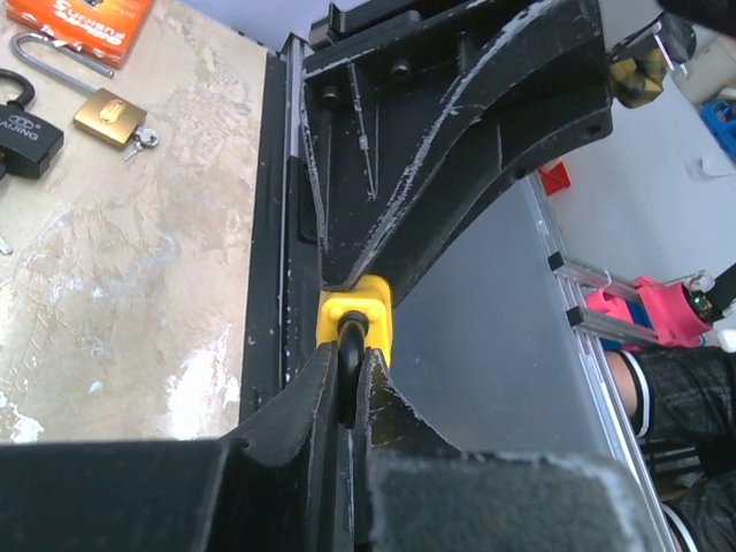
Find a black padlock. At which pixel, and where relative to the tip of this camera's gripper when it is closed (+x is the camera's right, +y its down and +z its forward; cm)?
(25,135), offset (-27.2, -14.0, 20.7)

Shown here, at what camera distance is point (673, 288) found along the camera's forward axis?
0.894m

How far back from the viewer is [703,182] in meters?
2.150

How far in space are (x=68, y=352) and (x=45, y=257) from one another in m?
0.081

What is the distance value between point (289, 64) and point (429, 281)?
0.390m

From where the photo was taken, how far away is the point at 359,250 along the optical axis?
15.8cm

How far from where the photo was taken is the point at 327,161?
6.74 inches

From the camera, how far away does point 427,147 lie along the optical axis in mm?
146

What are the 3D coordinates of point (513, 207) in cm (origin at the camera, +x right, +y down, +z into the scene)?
(26.1, -13.6, 84.5)

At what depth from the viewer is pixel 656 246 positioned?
2249 millimetres

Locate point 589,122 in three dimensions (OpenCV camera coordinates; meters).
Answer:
(0.081, -0.060, 0.169)

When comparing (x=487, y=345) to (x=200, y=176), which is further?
(x=487, y=345)

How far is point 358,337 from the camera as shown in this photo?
0.141m

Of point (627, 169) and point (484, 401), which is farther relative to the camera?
point (627, 169)

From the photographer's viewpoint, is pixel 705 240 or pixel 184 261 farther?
pixel 705 240

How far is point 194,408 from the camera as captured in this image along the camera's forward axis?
0.356 meters

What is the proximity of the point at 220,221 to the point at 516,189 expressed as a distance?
630 mm

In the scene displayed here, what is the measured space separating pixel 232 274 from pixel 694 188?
8.131 ft

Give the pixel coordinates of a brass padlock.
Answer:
[109,119]
